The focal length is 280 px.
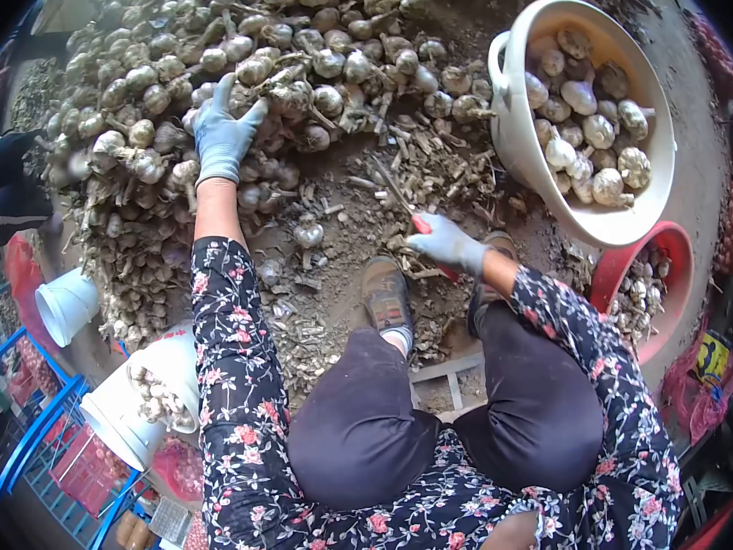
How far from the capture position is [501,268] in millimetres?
333

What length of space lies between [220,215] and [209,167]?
0.07m

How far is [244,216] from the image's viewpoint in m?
0.50

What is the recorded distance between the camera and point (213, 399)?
0.664 ft

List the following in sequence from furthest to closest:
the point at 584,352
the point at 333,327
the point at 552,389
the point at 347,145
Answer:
the point at 333,327 → the point at 347,145 → the point at 584,352 → the point at 552,389

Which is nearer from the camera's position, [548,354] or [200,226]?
[548,354]

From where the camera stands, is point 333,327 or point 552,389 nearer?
point 552,389

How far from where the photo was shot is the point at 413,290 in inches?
22.84

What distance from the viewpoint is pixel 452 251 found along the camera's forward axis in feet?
1.21

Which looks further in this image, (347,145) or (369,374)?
(347,145)

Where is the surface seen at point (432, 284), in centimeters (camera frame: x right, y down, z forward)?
(13.6, 1.8, 57.2)

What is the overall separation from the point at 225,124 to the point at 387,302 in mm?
423

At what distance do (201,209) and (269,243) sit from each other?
293mm

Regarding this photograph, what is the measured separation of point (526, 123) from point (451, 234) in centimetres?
19.4

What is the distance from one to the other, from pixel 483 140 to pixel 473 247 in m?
0.24

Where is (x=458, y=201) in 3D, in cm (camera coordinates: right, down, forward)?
(17.3, -13.9, 50.2)

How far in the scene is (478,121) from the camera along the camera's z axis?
1.388ft

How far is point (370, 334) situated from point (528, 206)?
0.40m

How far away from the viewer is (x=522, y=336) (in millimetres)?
301

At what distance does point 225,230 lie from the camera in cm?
29.0

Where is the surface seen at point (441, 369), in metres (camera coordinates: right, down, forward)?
(0.179, 0.224, 0.628)

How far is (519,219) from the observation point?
0.49m

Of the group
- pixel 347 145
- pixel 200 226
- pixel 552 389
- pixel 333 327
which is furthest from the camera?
pixel 333 327
